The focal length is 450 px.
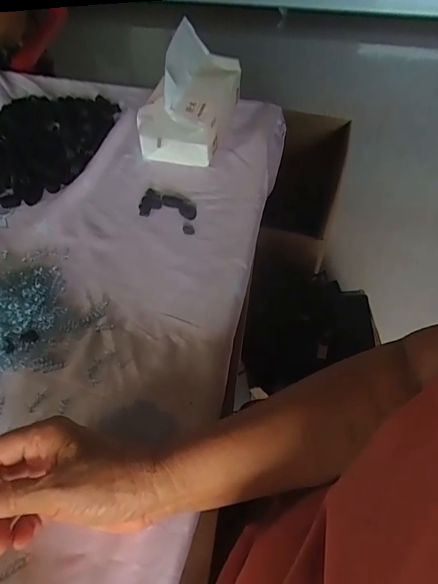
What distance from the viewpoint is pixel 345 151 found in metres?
1.082

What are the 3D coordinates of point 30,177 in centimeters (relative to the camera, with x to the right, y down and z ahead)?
(-22.5, -13.6, 53.8)

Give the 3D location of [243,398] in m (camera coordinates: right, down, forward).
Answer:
(0.041, 0.180, 0.764)

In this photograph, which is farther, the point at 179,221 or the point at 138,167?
the point at 138,167

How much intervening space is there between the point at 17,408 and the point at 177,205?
0.269 meters

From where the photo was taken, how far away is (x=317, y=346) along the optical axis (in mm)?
762

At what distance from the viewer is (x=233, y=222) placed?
20.04 inches

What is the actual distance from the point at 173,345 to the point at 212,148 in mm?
270

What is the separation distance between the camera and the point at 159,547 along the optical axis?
328 millimetres

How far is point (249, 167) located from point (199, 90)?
0.401 feet

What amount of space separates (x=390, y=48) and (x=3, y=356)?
175.2 centimetres

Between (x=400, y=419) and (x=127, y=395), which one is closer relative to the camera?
(x=400, y=419)

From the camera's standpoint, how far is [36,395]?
395mm

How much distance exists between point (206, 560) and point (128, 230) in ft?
1.079

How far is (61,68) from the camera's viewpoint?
2.950 ft

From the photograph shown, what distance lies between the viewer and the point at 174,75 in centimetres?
50.5

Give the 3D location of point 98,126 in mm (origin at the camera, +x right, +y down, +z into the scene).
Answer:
(-156, -215, 586)

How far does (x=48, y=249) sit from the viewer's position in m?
0.491

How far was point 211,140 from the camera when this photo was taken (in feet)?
1.796

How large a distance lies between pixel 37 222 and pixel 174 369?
0.249 meters

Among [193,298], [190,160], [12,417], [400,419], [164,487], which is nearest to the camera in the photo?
[400,419]

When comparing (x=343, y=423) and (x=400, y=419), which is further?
(x=343, y=423)

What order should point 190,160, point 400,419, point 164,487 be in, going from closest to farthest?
point 400,419, point 164,487, point 190,160
